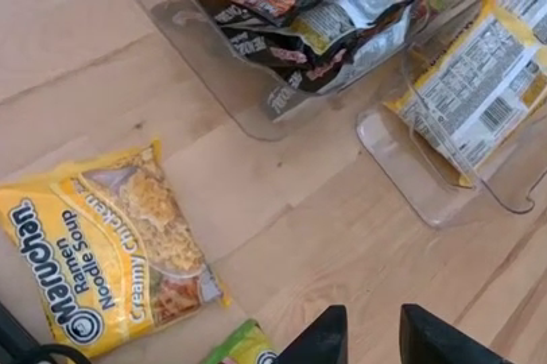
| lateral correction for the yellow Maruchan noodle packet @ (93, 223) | left |
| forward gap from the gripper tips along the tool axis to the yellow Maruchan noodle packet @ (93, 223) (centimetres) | 17.7 |
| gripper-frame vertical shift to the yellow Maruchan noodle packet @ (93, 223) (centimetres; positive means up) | -2.7 |
